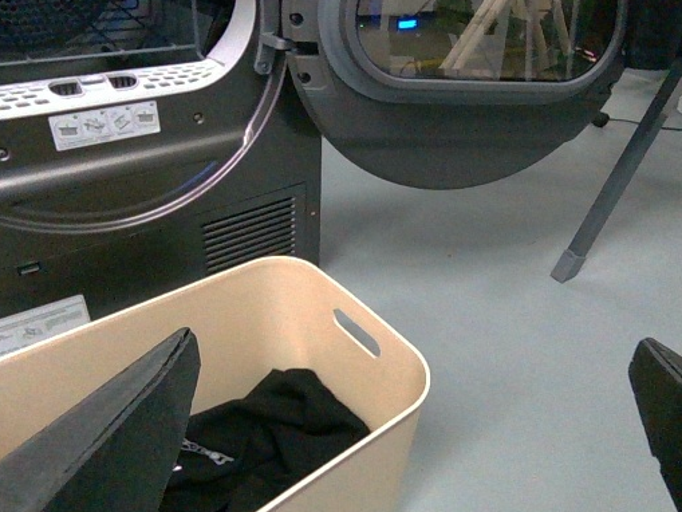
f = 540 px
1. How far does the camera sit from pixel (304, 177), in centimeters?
82.0 centimeters
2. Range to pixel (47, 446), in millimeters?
70 millimeters
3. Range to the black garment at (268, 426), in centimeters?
57.6 centimeters
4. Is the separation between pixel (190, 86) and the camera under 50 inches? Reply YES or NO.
YES
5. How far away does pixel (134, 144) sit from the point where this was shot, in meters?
0.645 meters
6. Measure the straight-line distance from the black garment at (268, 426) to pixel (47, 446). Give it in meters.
0.531 meters
